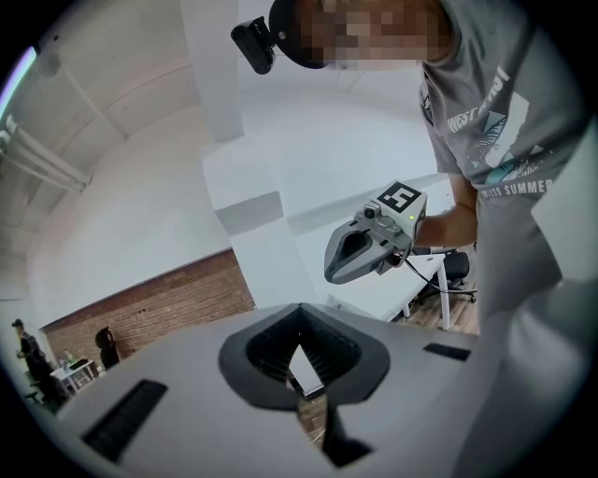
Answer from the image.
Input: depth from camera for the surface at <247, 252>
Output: 35.3 inches
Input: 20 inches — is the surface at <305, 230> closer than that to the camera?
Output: No
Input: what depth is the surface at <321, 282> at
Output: 44.5 inches
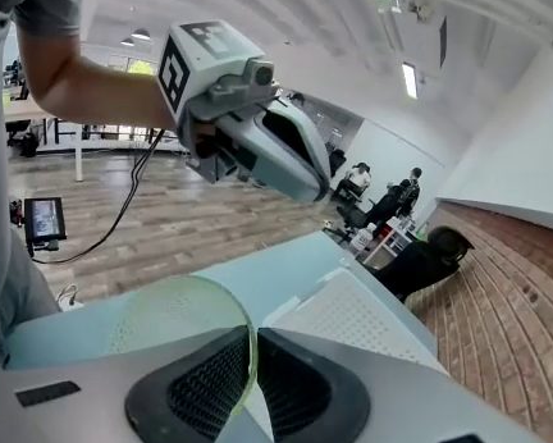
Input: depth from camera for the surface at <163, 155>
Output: 106.6 inches
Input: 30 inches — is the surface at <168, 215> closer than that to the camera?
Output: No
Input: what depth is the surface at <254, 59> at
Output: 6.0 inches
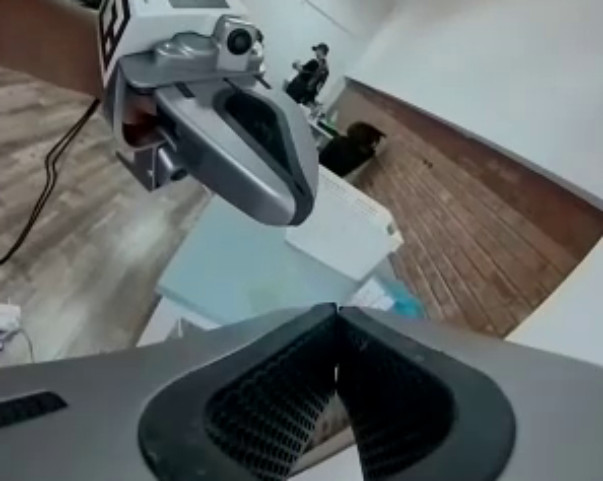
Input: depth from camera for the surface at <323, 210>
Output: 39.6 inches
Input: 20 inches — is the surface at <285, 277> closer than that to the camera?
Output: No
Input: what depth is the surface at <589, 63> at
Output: 23.0 inches
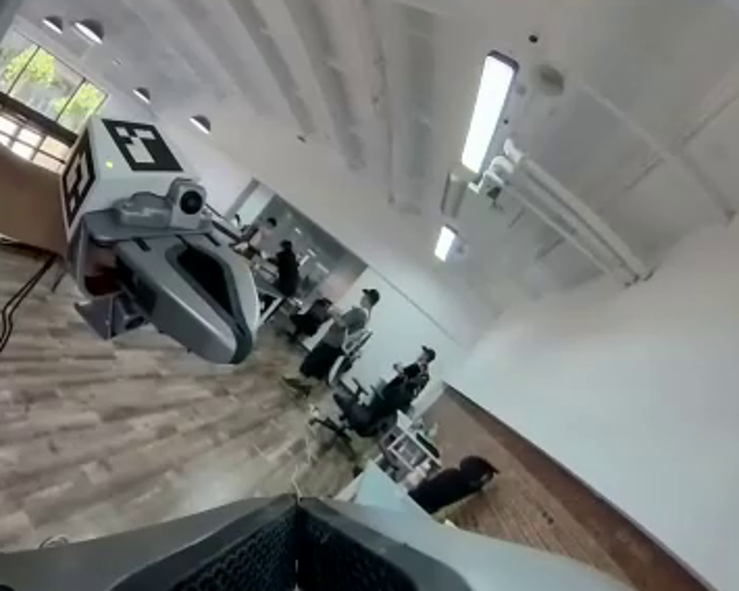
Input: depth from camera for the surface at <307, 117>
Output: 216.5 inches
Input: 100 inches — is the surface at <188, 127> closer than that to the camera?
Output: No
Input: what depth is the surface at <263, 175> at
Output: 229.3 inches
